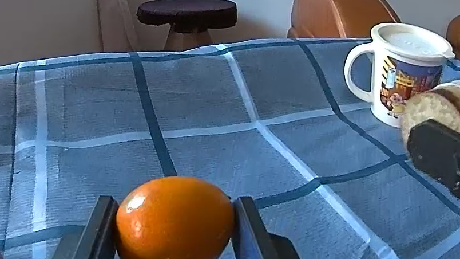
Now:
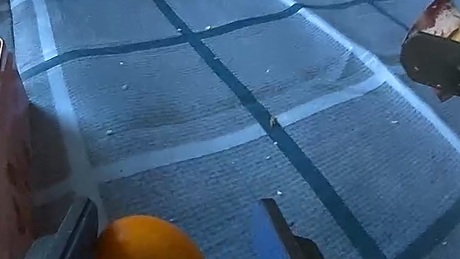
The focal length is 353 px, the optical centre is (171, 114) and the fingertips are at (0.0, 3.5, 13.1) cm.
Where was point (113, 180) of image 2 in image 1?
out of view
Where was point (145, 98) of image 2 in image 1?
out of view
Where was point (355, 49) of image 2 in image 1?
[373, 242]
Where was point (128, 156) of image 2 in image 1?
out of view
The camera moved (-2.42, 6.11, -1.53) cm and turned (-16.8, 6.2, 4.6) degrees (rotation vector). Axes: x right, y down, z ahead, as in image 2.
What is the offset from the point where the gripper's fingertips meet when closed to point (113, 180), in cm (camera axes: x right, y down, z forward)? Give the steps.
In image 1: out of view, so can't triangulate
Depth by eye ≈ 16.7 cm
Right of the camera = (x - centre x) * depth / focal length = (113 - 171) * 16.7 / 353 = -2.7 cm
Down from the camera = (y - centre y) * depth / focal length = (180 - 114) * 16.7 / 353 = 3.1 cm
Offset = (right, down, depth) - fingertips = (-2.7, 3.1, 16.7) - (0.0, 3.5, 13.1) = (-2.7, -0.4, 3.6) cm
Would closing now pinch that exact spot? no
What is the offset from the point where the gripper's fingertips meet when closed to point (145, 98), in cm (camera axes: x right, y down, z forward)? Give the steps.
In image 1: out of view, so can't triangulate
Depth by eye ≈ 21.0 cm
Right of the camera = (x - centre x) * depth / focal length = (145 - 171) * 21.0 / 353 = -1.5 cm
Down from the camera = (y - centre y) * depth / focal length = (98 - 114) * 21.0 / 353 = -1.0 cm
Offset = (right, down, depth) - fingertips = (-1.5, -1.0, 21.0) - (0.0, 3.5, 13.1) = (-1.5, -4.5, 7.9) cm
Would closing now pinch that exact spot? no
